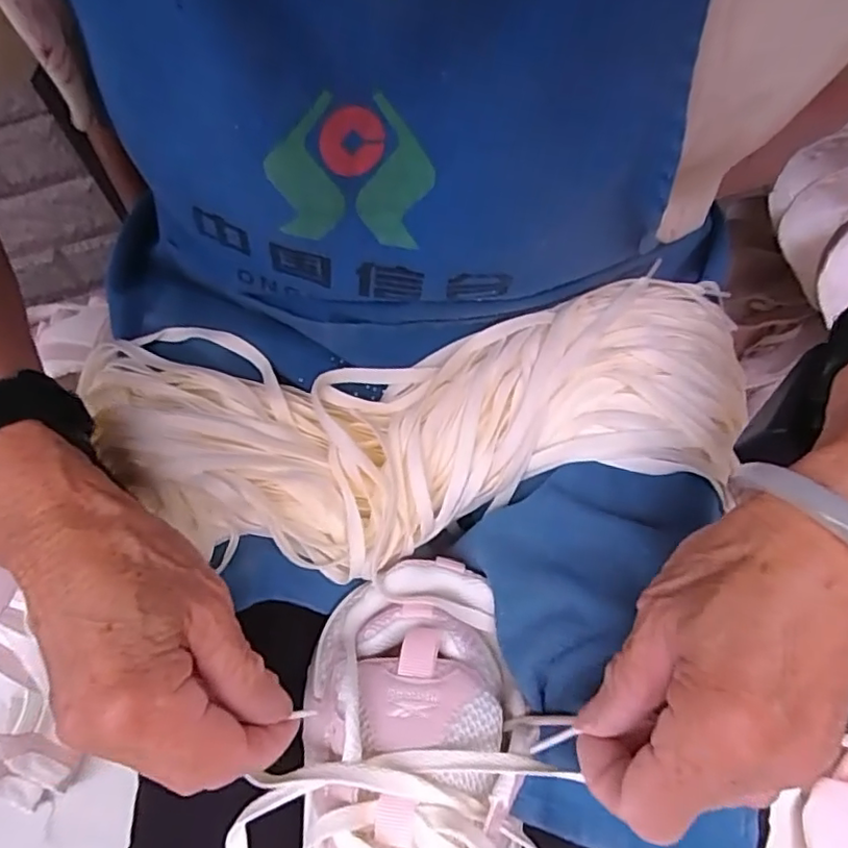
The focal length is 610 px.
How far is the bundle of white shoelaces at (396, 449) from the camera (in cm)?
32.2
